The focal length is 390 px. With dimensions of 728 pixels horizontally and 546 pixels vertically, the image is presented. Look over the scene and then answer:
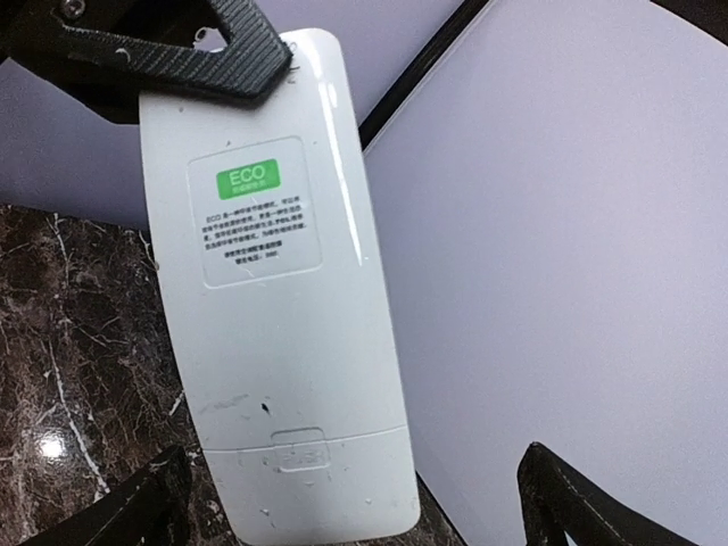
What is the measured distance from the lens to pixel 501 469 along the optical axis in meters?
0.56

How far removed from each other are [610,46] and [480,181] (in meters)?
0.37

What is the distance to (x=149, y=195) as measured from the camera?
0.09 m

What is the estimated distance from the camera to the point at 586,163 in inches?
21.38

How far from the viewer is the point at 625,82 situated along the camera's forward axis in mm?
502

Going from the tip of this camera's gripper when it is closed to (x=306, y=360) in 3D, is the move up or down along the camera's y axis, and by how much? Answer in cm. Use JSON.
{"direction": "up", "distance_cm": 3.2}

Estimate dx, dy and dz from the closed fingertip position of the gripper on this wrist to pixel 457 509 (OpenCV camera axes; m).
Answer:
(0.185, 0.365, 0.496)

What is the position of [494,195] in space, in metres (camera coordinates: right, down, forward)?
(0.245, -0.137, 0.641)

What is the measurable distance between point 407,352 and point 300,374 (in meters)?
0.64

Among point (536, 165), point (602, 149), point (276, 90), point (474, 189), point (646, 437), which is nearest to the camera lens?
point (276, 90)

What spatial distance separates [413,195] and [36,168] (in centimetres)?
68.9

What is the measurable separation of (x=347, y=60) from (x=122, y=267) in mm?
556

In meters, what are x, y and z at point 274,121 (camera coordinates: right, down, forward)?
(-0.018, -0.035, 0.084)

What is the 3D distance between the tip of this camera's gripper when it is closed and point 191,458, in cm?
39.0

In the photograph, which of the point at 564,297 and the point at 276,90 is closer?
the point at 276,90

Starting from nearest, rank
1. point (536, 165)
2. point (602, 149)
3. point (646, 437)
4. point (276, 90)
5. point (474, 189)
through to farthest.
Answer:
point (276, 90), point (646, 437), point (602, 149), point (536, 165), point (474, 189)

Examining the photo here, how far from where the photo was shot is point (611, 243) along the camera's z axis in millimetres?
509

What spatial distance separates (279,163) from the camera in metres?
0.09

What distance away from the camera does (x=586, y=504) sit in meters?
0.06

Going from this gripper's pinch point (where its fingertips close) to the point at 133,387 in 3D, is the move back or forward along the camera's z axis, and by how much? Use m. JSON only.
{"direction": "forward", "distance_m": 0.316}

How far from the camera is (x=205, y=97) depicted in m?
0.08

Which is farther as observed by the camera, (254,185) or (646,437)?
(646,437)

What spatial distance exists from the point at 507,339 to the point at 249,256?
1.930 feet

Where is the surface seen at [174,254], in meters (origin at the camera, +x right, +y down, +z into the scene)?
(-0.042, -0.005, 0.086)

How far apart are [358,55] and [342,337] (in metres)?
0.75

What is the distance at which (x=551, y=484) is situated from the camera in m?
0.07

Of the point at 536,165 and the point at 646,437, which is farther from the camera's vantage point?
the point at 536,165
